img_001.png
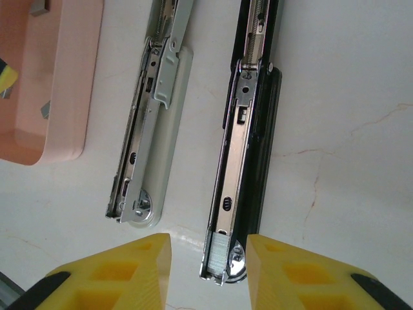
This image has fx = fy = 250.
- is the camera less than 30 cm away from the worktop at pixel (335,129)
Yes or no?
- yes
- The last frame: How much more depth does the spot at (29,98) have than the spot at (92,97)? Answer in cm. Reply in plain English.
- From the viewpoint, the spot at (29,98) is farther than the spot at (92,97) by approximately 3.8 cm.
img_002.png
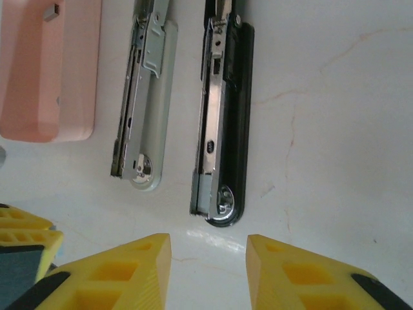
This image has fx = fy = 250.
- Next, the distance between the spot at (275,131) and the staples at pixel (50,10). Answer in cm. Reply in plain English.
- A straight line from the spot at (275,131) to the staples at pixel (50,10) would be 31.8 cm long.
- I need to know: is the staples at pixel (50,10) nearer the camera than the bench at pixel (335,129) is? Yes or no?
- no
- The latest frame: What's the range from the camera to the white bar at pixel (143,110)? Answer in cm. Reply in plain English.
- From the lens, the white bar at pixel (143,110) is about 21.3 cm away.
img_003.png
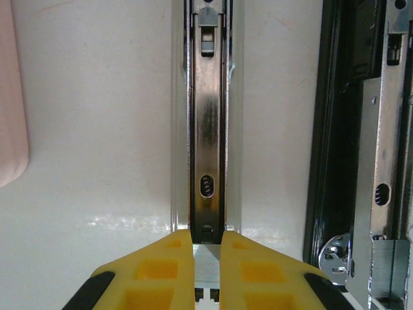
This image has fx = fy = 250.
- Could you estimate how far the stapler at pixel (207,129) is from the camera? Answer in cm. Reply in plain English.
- From the lens, the stapler at pixel (207,129) is about 10.1 cm away.
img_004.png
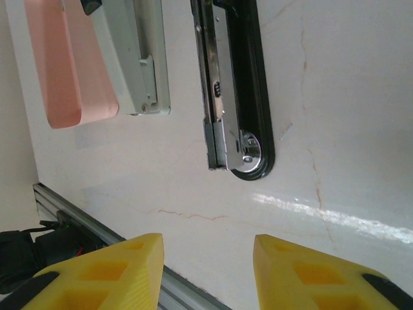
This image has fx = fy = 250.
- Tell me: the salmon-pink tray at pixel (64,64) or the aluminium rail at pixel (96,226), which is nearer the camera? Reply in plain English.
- Weighing the salmon-pink tray at pixel (64,64) against the aluminium rail at pixel (96,226) for camera distance, the nearer is the salmon-pink tray.
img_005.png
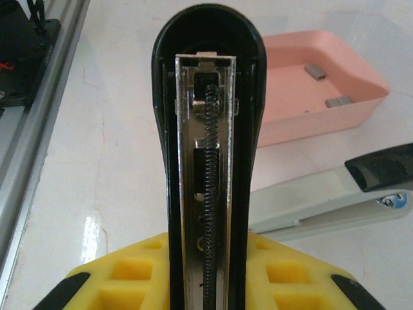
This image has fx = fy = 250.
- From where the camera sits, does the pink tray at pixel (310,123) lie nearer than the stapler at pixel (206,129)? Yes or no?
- no
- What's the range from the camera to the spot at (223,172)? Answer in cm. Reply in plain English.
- The depth of the spot at (223,172) is 6.1 cm.
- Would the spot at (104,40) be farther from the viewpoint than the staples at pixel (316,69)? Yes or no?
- yes
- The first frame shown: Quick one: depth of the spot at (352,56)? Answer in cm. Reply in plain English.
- In camera coordinates, the spot at (352,56) has a depth of 15.5 cm.
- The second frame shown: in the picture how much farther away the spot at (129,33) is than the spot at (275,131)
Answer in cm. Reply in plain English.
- Taking the spot at (275,131) as the reference, the spot at (129,33) is farther away by 7.3 cm.
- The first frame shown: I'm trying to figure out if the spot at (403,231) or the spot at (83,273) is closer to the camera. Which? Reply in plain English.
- Of the spot at (403,231) and the spot at (83,273), the lower depth value goes to the spot at (83,273).
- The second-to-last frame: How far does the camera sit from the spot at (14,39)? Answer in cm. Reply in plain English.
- The picture puts the spot at (14,39) at a depth of 55.4 cm.
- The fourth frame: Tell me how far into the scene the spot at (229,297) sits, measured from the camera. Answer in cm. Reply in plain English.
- Seen from the camera, the spot at (229,297) lies at a depth of 21.7 cm.
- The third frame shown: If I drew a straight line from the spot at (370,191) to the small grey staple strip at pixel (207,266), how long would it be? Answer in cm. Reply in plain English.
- The 3D distance between the spot at (370,191) and the small grey staple strip at pixel (207,266) comes to 7.0 cm.
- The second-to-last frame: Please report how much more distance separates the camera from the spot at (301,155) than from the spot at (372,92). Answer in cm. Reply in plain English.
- Relative to the spot at (372,92), the spot at (301,155) is further back by 3.0 cm.
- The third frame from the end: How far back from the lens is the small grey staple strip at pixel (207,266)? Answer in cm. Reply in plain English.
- The depth at the small grey staple strip at pixel (207,266) is 9.7 cm.
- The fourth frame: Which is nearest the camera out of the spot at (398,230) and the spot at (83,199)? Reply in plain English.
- Comparing the spot at (398,230) with the spot at (83,199), the nearer to the camera is the spot at (398,230).
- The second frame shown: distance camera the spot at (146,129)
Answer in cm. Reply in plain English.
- The camera is separated from the spot at (146,129) by 22.4 cm.
